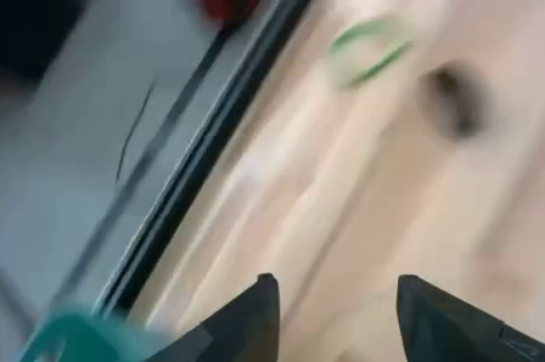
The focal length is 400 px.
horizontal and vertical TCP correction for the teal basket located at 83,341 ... Left 18.2 centimeters, down 13.5 centimeters
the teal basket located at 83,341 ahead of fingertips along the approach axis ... 15.6 centimeters
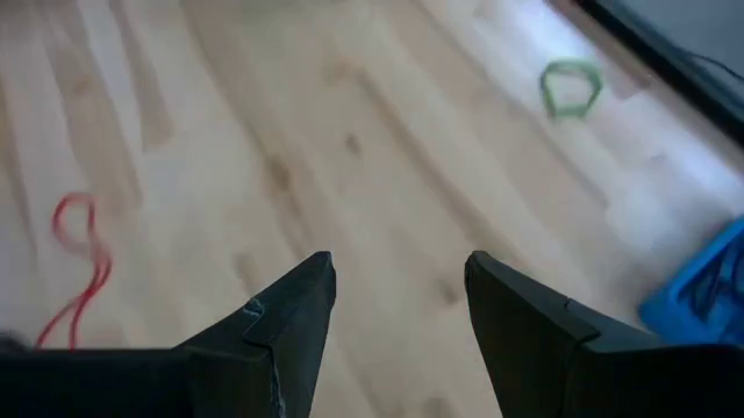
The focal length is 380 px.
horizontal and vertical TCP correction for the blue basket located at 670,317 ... Right 16.5 centimeters, down 8.2 centimeters
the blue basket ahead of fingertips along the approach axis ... 8.6 centimeters
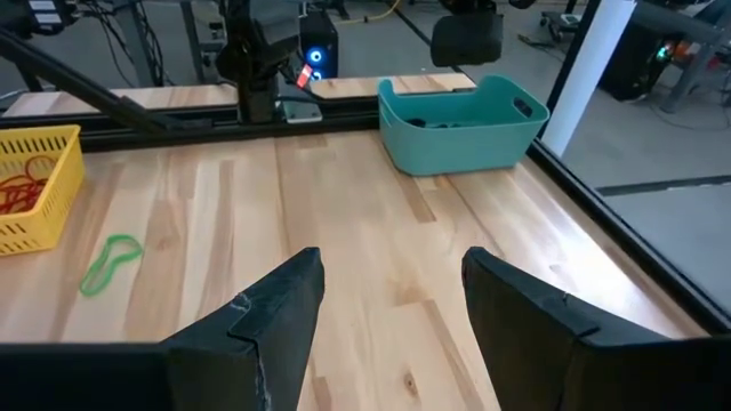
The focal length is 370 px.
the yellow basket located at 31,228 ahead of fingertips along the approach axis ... 20.0 centimeters
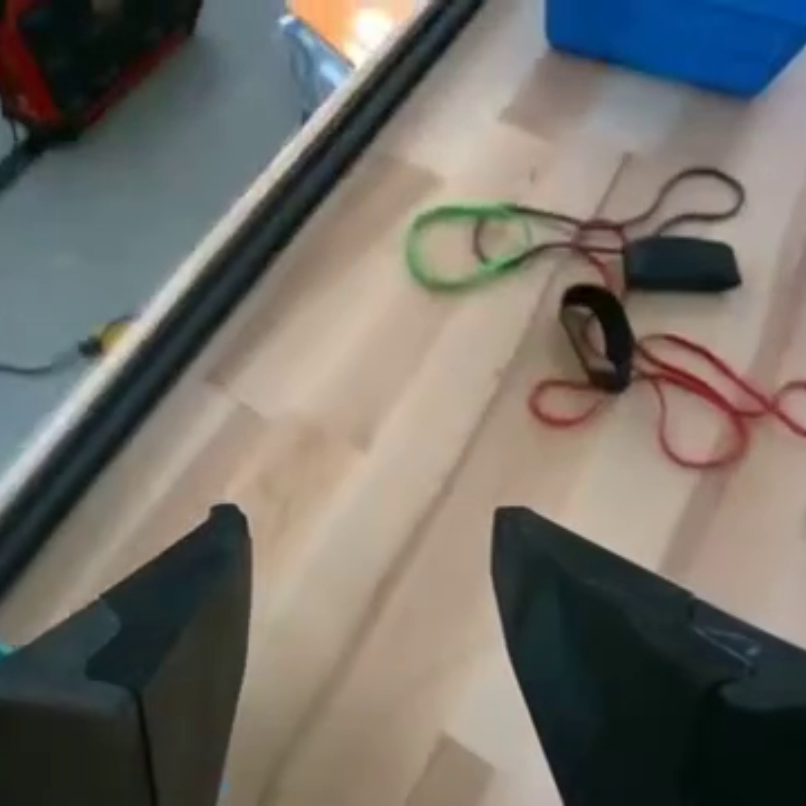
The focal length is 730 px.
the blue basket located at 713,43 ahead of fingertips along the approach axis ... 33.8 centimeters
